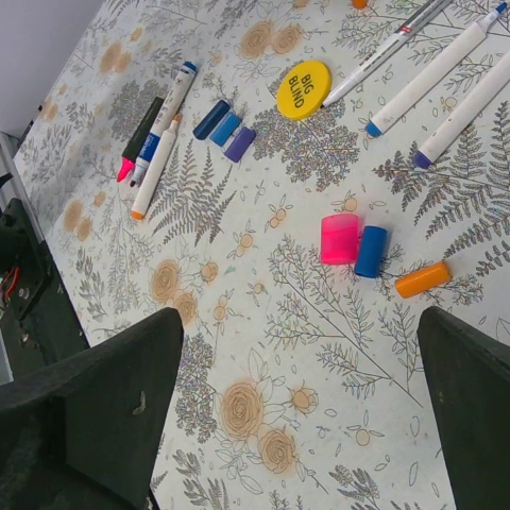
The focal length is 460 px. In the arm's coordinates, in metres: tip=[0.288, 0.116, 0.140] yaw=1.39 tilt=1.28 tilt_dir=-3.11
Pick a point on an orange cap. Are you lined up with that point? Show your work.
Orange cap: at (434, 275)
Spot straight below the gripper: (442, 358)
Offset right in the picture ≈ 0.003 m
Offset up in the picture ≈ 0.045 m
Picture right, in the arm's axes = (cos(yaw), sin(yaw)) = (cos(1.39), sin(1.39)) = (0.180, 0.984)
Picture up, in the arm's axes = (-sin(yaw), cos(yaw)) = (-0.984, 0.180)
Move = offset right · picture right + offset up · picture up = 0.003 · (0.180, 0.984) + 0.045 · (-0.984, 0.180) = (-0.044, 0.011) m
Goal = tip + move = (0.288, 0.116) + (-0.044, 0.011) = (0.244, 0.127) m
Length of the move = √((-0.044)² + 0.011²) = 0.045 m
Lined up (within 0.02 m)? 0.045 ≥ 0.02, so no
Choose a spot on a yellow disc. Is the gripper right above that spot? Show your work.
Yellow disc: at (305, 85)
Spot straight below the gripper: (442, 358)
Offset right in the picture ≈ -0.084 m
Offset up in the picture ≈ 0.219 m
Picture right, in the arm's axes = (cos(yaw), sin(yaw)) = (cos(1.39), sin(1.39)) = (0.180, 0.984)
Picture up, in the arm's axes = (-sin(yaw), cos(yaw)) = (-0.984, 0.180)
Move = offset right · picture right + offset up · picture up = -0.084 · (0.180, 0.984) + 0.219 · (-0.984, 0.180) = (-0.231, -0.043) m
Goal = tip + move = (0.288, 0.116) + (-0.231, -0.043) = (0.057, 0.073) m
Length of the move = √((-0.231)² + (-0.043)²) = 0.235 m
Lined up (within 0.02 m)? 0.235 ≥ 0.02, so no
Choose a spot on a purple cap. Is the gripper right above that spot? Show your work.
Purple cap: at (245, 135)
Spot straight below the gripper: (442, 358)
Offset right in the picture ≈ -0.144 m
Offset up in the picture ≈ 0.195 m
Picture right, in the arm's axes = (cos(yaw), sin(yaw)) = (cos(1.39), sin(1.39)) = (0.180, 0.984)
Picture up, in the arm's axes = (-sin(yaw), cos(yaw)) = (-0.984, 0.180)
Move = offset right · picture right + offset up · picture up = -0.144 · (0.180, 0.984) + 0.195 · (-0.984, 0.180) = (-0.218, -0.107) m
Goal = tip + move = (0.288, 0.116) + (-0.218, -0.107) = (0.070, 0.009) m
Length of the move = √((-0.218)² + (-0.107)²) = 0.243 m
Lined up (within 0.02 m)? 0.243 ≥ 0.02, so no
